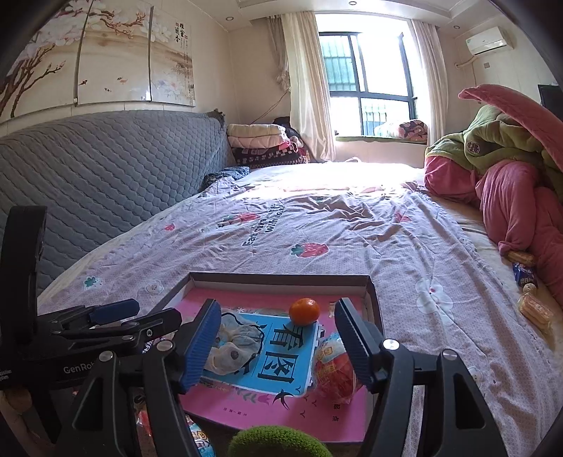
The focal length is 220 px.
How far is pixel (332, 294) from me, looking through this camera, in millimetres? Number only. 305
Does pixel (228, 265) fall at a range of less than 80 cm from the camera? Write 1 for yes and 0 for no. 1
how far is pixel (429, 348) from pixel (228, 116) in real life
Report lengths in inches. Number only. 105.0
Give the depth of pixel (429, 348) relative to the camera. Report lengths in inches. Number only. 7.4
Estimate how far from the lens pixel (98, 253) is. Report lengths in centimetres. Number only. 53.4
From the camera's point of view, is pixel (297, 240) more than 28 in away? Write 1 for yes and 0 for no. 0
